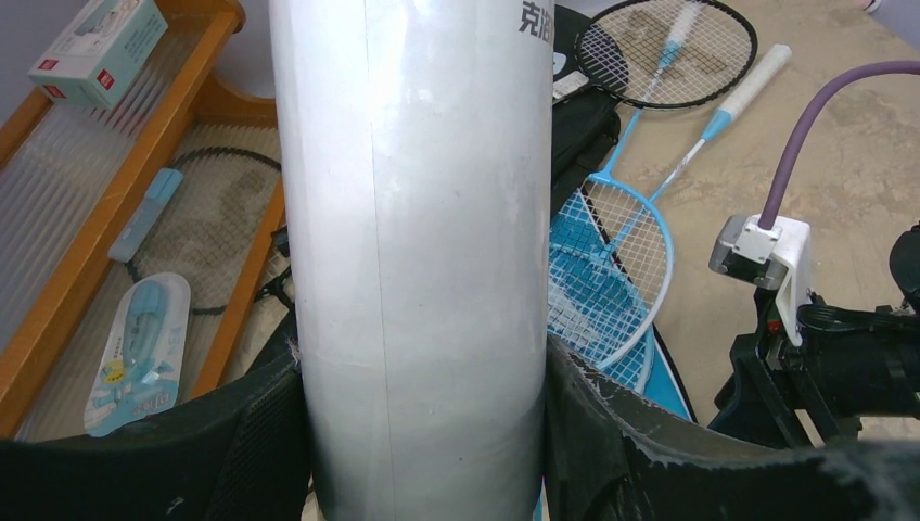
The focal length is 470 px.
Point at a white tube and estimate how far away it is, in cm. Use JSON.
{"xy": [413, 80], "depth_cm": 7.9}
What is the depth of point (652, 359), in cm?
40.0
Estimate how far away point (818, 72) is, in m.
0.599
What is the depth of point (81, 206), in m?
0.411
